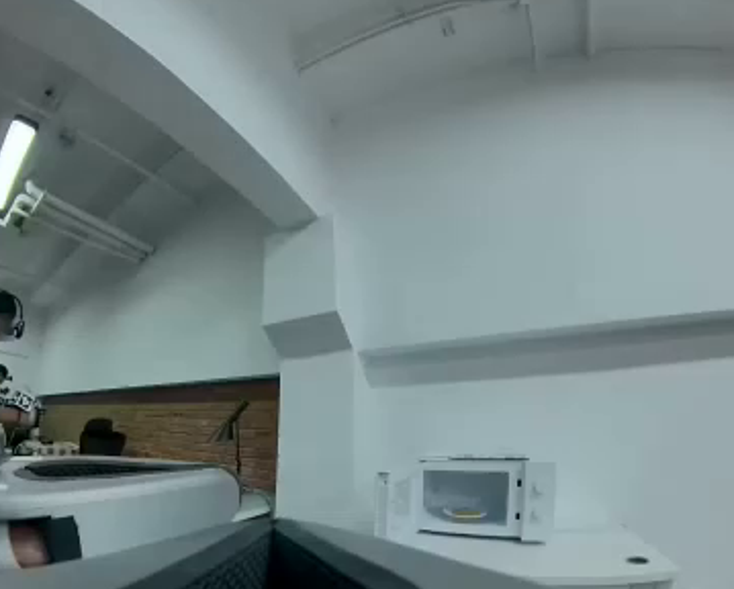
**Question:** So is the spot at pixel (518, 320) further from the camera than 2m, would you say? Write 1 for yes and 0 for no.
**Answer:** 0

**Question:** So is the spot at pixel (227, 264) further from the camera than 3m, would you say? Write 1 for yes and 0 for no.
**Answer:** 0

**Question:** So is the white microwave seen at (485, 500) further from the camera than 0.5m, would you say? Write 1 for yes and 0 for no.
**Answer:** 1

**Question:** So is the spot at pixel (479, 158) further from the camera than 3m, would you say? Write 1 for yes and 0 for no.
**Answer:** 0

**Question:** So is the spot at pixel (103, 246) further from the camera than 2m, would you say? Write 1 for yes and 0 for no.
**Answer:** 1

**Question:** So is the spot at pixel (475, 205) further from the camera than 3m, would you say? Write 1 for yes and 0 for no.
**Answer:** 0

